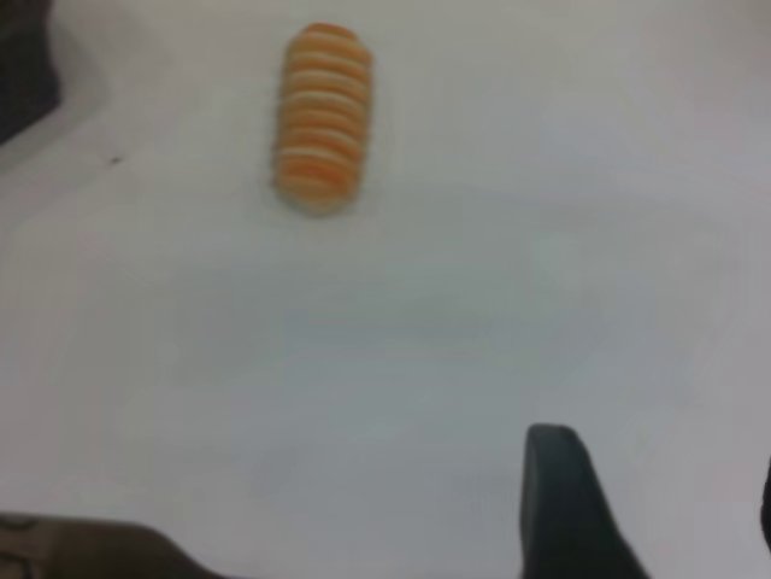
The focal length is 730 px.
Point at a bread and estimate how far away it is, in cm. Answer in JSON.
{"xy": [322, 117], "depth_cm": 48.1}
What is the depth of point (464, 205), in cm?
49.8
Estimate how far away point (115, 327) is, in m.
0.461
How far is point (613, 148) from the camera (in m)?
0.517
